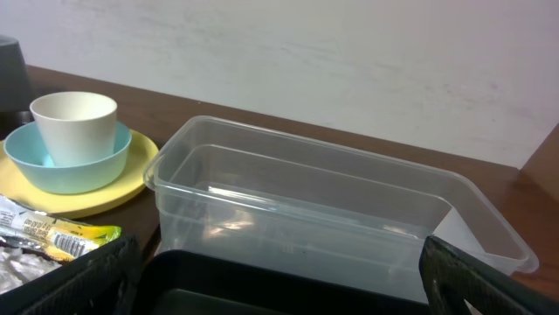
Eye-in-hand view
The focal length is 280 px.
> Fingertips: closer than 24 inches to the light blue bowl at pixel (72, 179)?
Yes
> Find the depth of the white cup at pixel (58, 108). I need it in inches. Reply in plain English.
Around 12.0 inches.
> Which way should I jog the tool to line it up with the white cup at pixel (58, 108), left or right? Reply in plain English.
Left, judging by the image.
